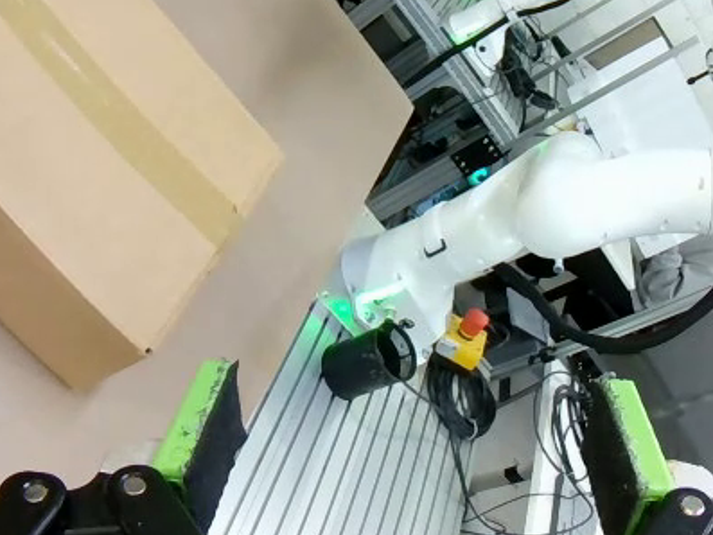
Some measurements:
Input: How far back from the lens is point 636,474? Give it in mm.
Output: I'd estimate 115mm.
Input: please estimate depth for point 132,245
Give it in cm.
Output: 45.1cm.
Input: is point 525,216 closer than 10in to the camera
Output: No.
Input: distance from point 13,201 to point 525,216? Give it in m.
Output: The distance is about 0.460m.
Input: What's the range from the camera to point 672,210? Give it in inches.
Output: The depth is 22.2in.
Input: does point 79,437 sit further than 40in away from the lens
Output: No.
